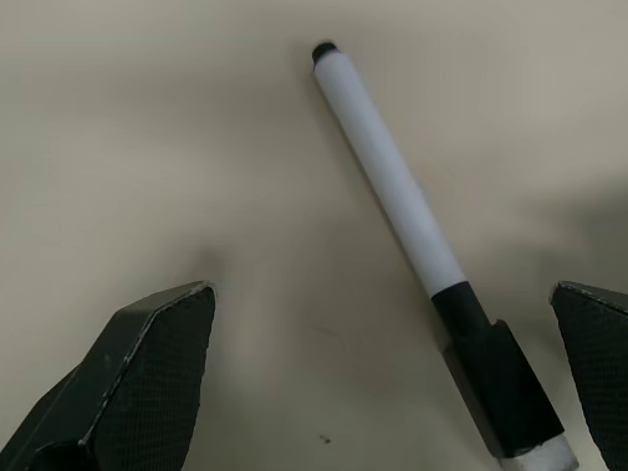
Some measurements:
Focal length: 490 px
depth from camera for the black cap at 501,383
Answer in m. 0.094 m
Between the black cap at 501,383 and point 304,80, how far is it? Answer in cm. 8.8 cm
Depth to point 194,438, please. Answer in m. 0.096 m
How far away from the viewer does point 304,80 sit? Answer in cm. 13.0 cm
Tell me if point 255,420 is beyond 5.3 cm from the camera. yep
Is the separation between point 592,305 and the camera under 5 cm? nope
